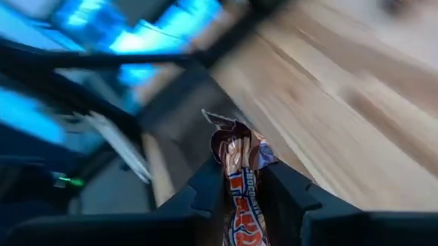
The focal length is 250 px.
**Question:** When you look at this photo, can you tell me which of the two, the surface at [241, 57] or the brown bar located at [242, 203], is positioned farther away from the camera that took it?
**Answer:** surface at [241, 57]

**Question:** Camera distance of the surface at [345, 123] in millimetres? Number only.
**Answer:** 294

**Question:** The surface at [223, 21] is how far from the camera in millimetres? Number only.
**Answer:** 528

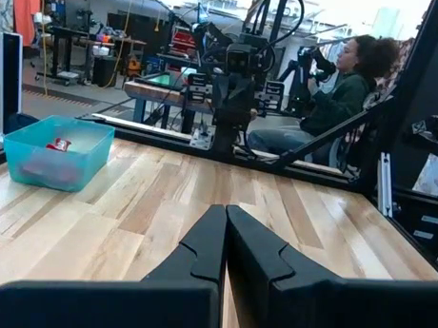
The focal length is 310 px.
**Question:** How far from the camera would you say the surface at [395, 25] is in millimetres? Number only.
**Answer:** 4074

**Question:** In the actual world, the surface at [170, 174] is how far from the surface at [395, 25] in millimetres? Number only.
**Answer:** 4556

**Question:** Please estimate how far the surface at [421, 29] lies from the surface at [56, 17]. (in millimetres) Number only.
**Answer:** 4984

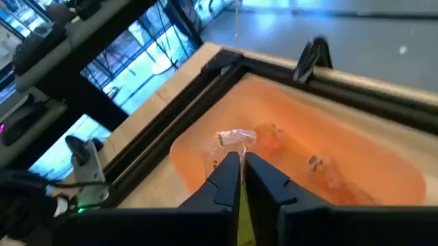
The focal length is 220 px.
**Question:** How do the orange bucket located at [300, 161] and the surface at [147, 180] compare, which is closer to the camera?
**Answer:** orange bucket located at [300, 161]

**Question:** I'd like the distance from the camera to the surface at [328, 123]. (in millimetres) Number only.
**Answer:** 248

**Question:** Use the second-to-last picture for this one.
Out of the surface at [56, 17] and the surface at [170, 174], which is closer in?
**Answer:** surface at [170, 174]

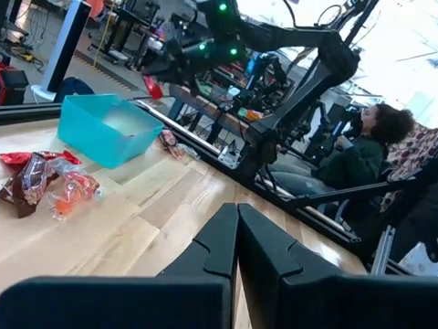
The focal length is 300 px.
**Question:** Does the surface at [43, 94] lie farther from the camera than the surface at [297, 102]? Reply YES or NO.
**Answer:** YES

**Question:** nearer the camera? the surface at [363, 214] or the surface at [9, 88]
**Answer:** surface at [363, 214]

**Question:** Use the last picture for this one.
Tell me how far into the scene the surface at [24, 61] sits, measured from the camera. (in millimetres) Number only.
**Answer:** 3245

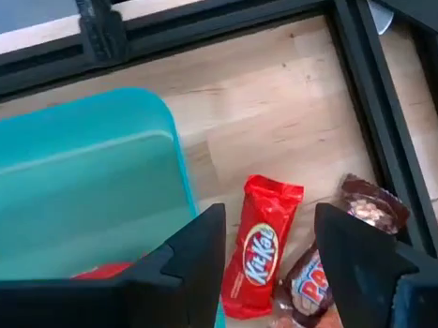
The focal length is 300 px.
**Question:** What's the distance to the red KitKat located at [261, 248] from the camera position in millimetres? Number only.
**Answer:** 187

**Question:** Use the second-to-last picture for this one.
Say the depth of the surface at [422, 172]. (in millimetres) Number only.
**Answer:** 689

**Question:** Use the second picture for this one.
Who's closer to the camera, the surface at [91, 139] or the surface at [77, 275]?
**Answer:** surface at [77, 275]

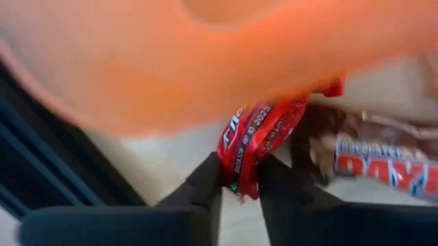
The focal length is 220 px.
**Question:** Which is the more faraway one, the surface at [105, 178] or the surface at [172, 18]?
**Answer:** surface at [105, 178]

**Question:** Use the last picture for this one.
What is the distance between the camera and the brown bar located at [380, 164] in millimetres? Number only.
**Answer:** 80

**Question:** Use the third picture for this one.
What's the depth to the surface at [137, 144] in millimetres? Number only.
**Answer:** 364

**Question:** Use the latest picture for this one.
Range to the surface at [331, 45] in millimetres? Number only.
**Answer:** 79

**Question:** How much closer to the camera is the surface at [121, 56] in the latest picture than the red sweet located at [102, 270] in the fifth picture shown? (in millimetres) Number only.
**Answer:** 94

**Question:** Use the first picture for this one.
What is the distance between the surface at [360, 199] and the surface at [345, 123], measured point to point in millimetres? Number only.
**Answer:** 91

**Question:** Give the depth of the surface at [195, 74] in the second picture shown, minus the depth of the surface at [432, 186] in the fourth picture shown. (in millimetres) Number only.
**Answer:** -94

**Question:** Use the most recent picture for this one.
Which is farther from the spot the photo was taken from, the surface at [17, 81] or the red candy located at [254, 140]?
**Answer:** surface at [17, 81]

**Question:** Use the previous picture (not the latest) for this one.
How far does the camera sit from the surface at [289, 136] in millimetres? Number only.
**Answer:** 199

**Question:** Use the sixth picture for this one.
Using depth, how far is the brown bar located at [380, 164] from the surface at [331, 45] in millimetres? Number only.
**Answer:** 47

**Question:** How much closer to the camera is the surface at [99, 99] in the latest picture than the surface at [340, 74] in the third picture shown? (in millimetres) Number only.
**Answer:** 155

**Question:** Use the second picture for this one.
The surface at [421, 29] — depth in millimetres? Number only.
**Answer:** 656

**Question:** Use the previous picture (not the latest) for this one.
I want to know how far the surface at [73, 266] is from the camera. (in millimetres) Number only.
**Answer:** 200

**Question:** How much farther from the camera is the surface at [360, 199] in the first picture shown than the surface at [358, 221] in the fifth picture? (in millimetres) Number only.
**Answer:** 163

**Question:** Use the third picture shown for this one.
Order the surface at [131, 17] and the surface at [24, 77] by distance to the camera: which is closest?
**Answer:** surface at [24, 77]

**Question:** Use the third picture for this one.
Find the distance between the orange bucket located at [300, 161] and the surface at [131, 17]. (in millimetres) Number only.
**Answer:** 574

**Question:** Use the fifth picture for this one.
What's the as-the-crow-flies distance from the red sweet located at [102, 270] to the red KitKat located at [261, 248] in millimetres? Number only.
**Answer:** 98

